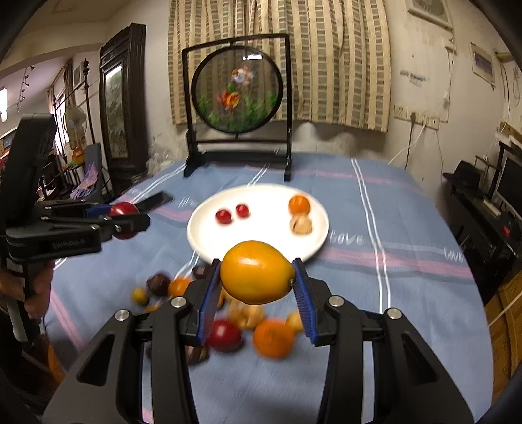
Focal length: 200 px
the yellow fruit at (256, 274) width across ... 3.9 cm
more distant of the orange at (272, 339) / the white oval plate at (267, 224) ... the white oval plate
